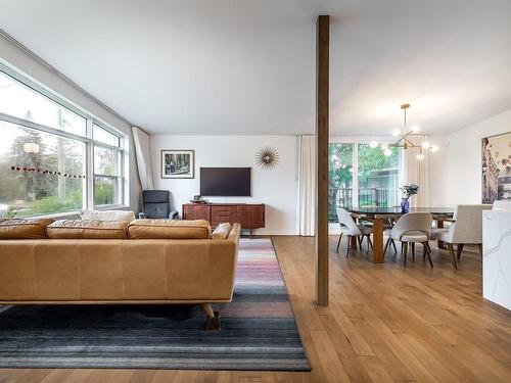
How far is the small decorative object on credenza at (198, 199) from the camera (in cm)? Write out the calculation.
Endpoints: (190, 200), (207, 201)
Actual size ≈ 38.4 cm
Size in the image = √((207 − 190)² + (201 − 200)²) = 17 px
Focal length ≈ 260 px
Depth = focal length × actual size / size in the image = 260 × 38.4 / 17 = 587.3 cm
